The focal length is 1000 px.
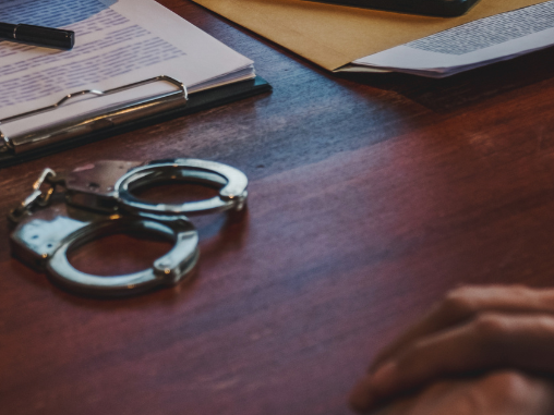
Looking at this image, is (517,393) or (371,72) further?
(371,72)

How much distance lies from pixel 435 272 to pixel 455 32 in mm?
356

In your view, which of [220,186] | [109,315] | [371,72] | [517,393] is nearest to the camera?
[517,393]

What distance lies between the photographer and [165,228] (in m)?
0.68

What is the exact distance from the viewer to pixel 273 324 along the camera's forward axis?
2.00ft

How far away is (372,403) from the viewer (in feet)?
1.70

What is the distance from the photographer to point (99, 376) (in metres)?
0.57

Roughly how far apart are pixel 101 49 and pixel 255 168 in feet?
0.80

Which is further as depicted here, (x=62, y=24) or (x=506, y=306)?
(x=62, y=24)

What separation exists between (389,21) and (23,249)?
466 mm

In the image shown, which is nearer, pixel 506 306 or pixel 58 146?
pixel 506 306

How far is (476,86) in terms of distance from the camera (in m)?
0.88

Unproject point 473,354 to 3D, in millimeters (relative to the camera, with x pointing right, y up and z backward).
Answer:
(94, -70, -494)

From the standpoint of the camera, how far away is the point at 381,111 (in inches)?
33.2

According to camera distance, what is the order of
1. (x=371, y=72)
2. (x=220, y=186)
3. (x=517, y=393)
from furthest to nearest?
(x=371, y=72)
(x=220, y=186)
(x=517, y=393)

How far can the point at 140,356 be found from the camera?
23.2 inches

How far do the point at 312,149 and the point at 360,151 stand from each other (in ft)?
0.12

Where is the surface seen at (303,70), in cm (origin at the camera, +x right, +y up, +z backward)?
(2, 13, -91)

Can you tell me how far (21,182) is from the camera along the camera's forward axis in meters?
0.76

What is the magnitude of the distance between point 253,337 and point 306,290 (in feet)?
0.18

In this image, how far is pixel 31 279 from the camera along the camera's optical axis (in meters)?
0.66

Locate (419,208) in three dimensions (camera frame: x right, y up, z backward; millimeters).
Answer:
(99, 0, -715)

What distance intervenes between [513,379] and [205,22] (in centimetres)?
62
